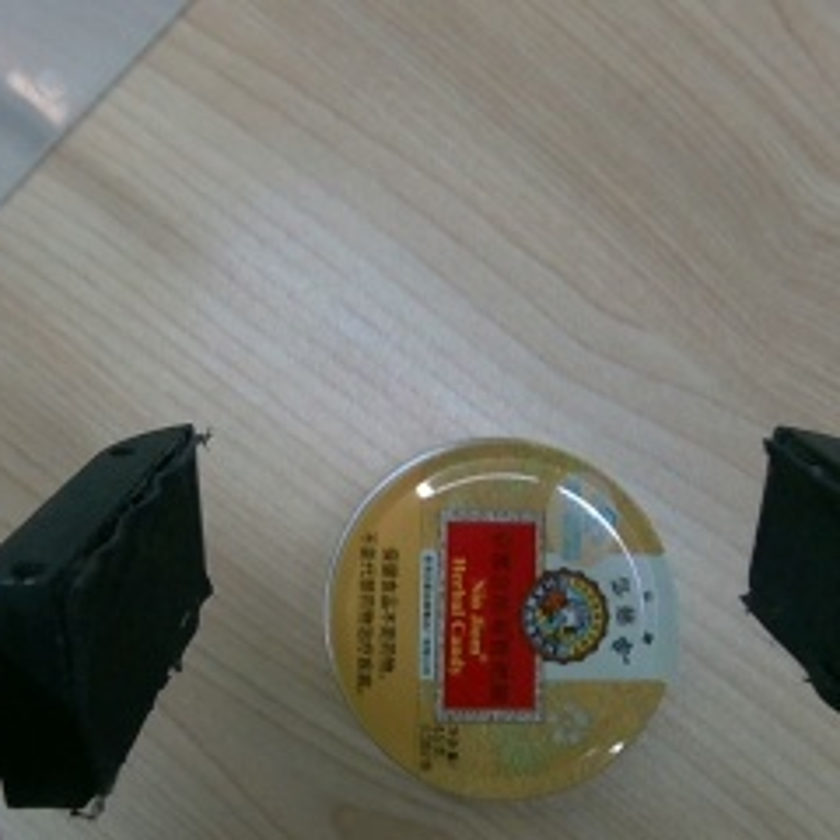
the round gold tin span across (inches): 2.7
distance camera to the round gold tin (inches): 5.8
